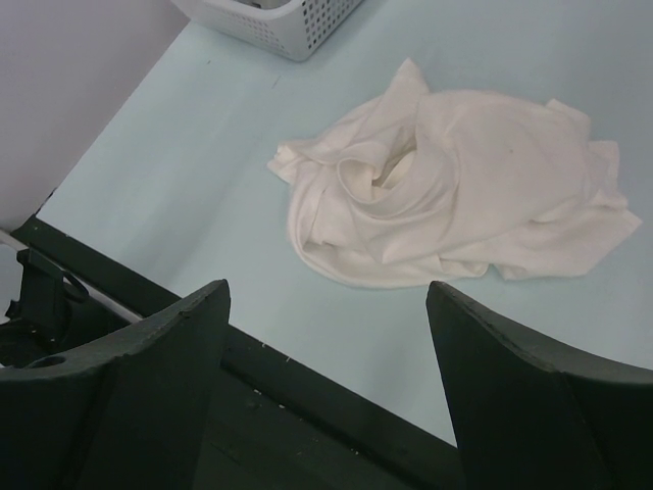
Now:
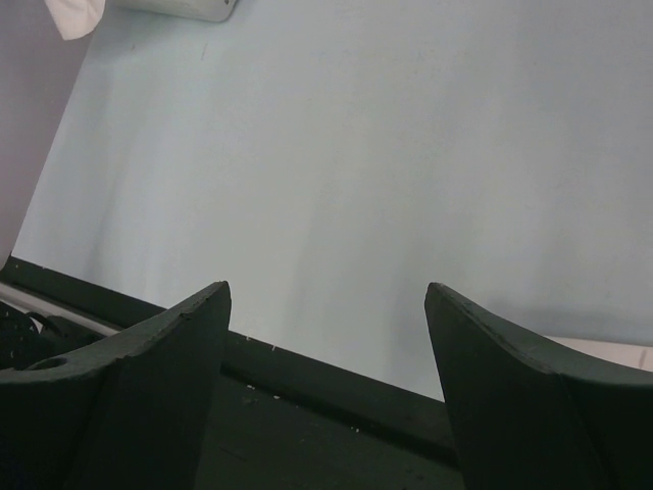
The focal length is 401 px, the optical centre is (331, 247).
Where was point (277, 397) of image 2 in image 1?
[282, 407]
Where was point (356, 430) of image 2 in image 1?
[356, 452]
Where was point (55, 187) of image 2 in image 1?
[99, 164]
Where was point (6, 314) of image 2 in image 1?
[46, 267]
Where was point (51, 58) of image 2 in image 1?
[130, 52]
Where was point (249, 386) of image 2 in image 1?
[256, 391]
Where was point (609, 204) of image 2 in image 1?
[616, 295]
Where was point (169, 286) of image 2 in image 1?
[195, 280]
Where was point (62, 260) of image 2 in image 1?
[88, 233]
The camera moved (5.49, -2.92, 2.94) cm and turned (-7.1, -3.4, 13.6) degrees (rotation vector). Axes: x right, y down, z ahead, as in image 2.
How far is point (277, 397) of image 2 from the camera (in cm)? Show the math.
Same point in image 1: (282, 407)
Lens distortion: small
With the camera's turn undone = (282, 407) rotated by (7.1, 3.4, -13.6) degrees = (339, 356)
Disparity in x = 339 − 277 = 62 px
Pixels from centre = 339 − 331 = 8 px
Depth = (focal length × move right − pixels from centre × move ahead) / disparity = (401 × 5.49 − 8 × 2.94) / 62 = (2201.49 − 23.52) / 62 = 2177.97 / 62 = 35.1 cm
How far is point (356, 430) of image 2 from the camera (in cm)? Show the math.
Same point in image 1: (356, 452)
Lens distortion: small
With the camera's turn undone = (356, 452) rotated by (7.1, 3.4, -13.6) degrees = (418, 381)
Disparity in x = 418 − 356 = 62 px
Pixels from centre = 418 − 331 = 87 px
Depth = (focal length × move right − pixels from centre × move ahead) / disparity = (401 × 5.49 − 87 × 2.94) / 62 = (2201.49 − 255.78) / 62 = 1945.71 / 62 = 31.4 cm
